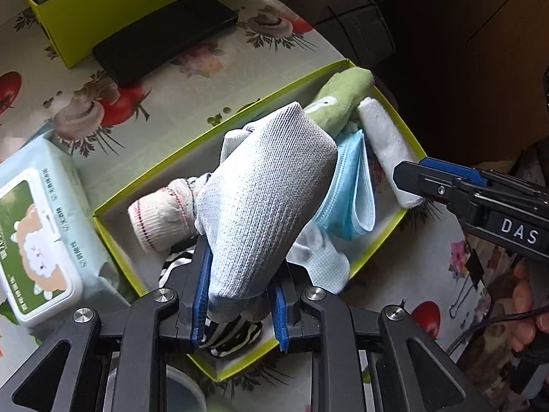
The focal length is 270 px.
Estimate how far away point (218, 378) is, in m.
0.148
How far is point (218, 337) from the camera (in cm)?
14.0
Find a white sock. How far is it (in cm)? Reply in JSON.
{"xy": [269, 187], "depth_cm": 8.4}
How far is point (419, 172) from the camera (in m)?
0.136
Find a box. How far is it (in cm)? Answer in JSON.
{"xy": [101, 4], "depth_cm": 20.4}
